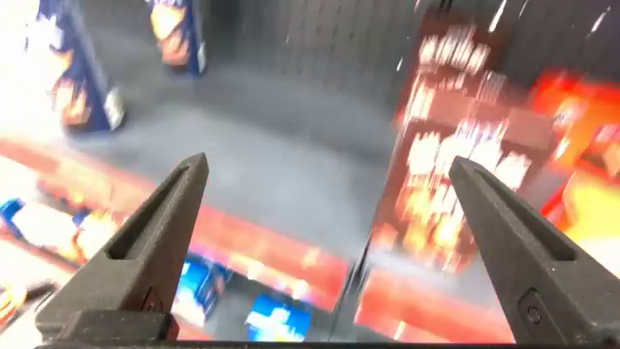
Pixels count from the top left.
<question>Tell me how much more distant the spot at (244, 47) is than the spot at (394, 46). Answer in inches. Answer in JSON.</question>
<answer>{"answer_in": 3.6}</answer>
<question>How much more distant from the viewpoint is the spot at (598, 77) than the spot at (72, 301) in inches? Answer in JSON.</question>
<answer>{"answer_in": 11.6}</answer>
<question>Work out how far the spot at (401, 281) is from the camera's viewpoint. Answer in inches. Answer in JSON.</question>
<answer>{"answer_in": 10.6}</answer>
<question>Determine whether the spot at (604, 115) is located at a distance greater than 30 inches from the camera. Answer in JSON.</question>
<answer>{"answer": false}</answer>
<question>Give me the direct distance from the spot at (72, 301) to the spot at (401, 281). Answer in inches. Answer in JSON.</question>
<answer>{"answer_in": 9.8}</answer>
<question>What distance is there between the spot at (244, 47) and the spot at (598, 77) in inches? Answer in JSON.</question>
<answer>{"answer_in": 18.9}</answer>
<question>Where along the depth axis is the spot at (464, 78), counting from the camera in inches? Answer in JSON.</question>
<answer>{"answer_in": 14.9}</answer>
